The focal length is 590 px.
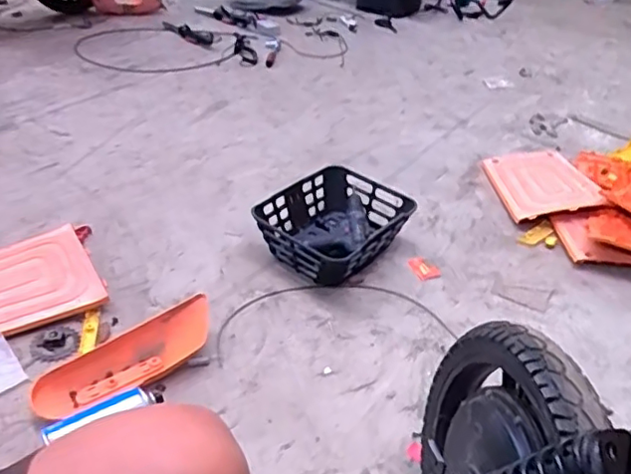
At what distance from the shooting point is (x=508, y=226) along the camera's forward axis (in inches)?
64.88

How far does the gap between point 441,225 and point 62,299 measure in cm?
98.0

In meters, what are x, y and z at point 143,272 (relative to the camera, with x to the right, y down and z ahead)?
(-0.391, 0.080, 1.352)

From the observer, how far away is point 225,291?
131.3 cm

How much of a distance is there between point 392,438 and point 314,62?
1954mm

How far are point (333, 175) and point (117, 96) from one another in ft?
3.000

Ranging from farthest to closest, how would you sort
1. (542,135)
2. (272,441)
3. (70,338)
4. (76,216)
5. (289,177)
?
(542,135), (289,177), (76,216), (70,338), (272,441)

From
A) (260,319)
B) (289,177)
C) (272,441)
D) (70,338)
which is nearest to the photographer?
(272,441)

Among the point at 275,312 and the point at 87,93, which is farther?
the point at 87,93

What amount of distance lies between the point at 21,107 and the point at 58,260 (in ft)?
2.944

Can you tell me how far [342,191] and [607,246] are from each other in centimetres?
69.8

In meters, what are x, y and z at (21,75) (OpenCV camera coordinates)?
(-0.992, -0.546, 2.004)

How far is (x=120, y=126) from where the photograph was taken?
1861 millimetres

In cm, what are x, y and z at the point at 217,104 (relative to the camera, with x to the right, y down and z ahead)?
(-36.2, -49.1, 219.4)

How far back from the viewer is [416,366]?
1174 mm

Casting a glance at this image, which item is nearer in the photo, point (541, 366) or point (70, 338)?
point (541, 366)

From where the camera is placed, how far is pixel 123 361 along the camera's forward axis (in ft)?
3.545

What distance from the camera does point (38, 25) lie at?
229.4 centimetres

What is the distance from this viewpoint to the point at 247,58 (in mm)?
2620

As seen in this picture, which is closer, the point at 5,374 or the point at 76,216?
the point at 5,374

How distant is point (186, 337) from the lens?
1.147m

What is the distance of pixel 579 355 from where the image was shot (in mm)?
1239

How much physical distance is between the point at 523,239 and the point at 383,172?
48.5 centimetres
